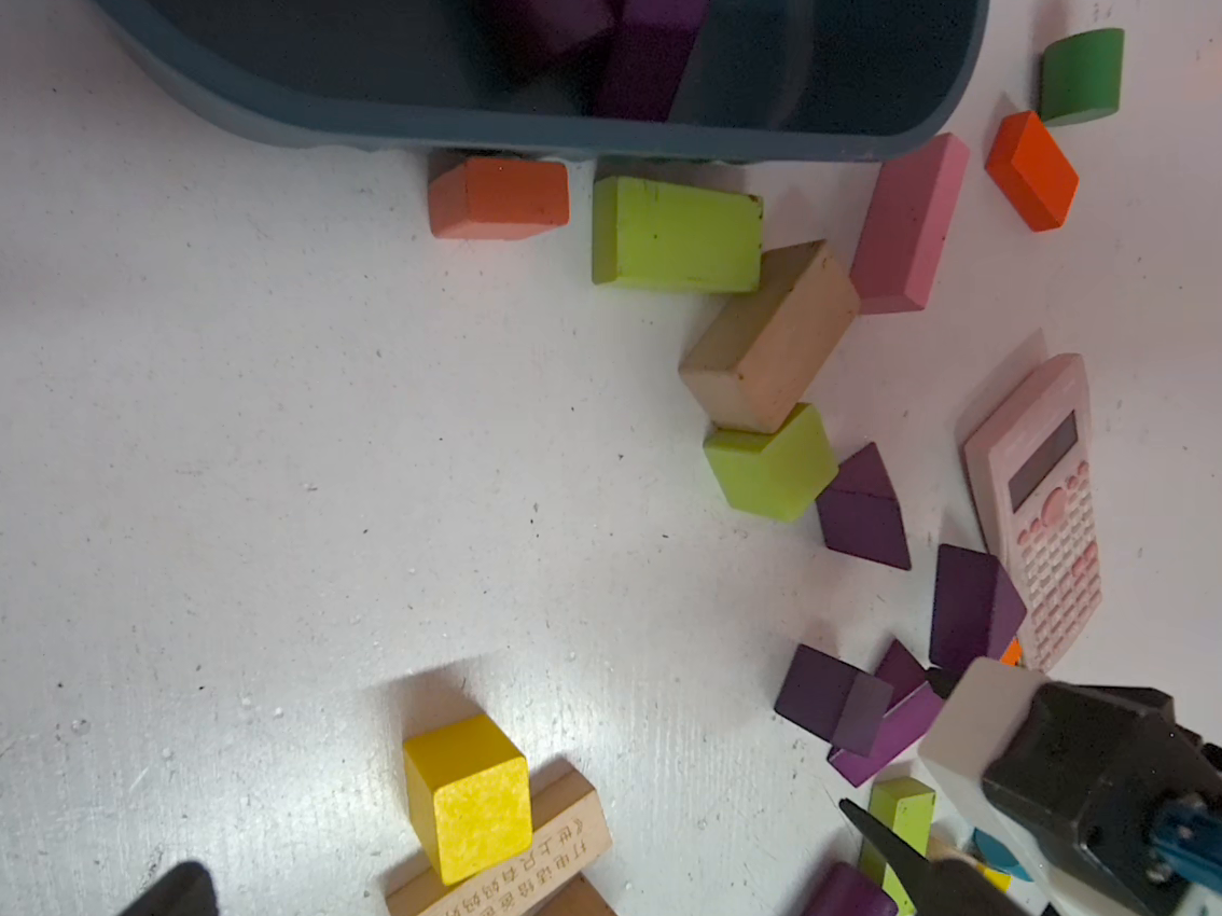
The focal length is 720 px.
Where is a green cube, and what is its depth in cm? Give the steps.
Location: (774, 473)
Edges: (720, 484), (831, 452)
Size in the image = sqrt((831 - 720)^2 + (484 - 452)^2) = 116 px
True size: about 3.9 cm
Depth = focal length * true size / size in the image = 720 * 3.9 / 116 = 24.2 cm
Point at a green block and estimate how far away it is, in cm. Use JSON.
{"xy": [674, 235], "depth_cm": 22.8}
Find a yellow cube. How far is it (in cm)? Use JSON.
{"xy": [466, 769], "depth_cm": 20.8}
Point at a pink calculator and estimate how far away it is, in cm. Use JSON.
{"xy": [1026, 450], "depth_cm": 34.1}
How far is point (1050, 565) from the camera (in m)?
0.372
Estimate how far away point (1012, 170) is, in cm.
31.7
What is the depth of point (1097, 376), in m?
0.393
